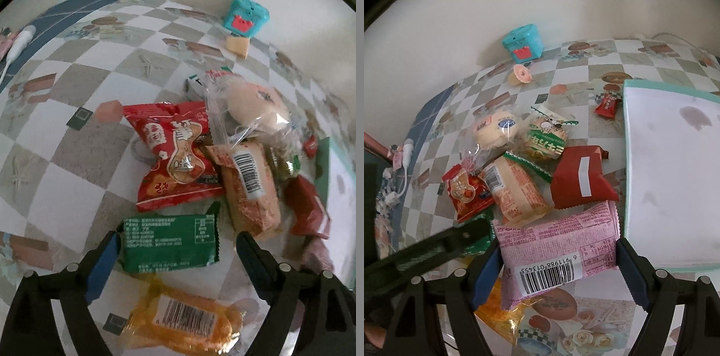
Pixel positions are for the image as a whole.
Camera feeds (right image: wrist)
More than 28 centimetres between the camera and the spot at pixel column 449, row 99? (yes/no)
yes
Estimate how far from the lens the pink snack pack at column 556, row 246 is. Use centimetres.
9.6
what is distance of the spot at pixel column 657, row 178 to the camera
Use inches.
5.9
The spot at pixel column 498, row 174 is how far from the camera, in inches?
7.3
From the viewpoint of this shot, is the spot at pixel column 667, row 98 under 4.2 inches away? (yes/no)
no
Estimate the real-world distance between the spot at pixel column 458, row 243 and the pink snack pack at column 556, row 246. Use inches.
2.7
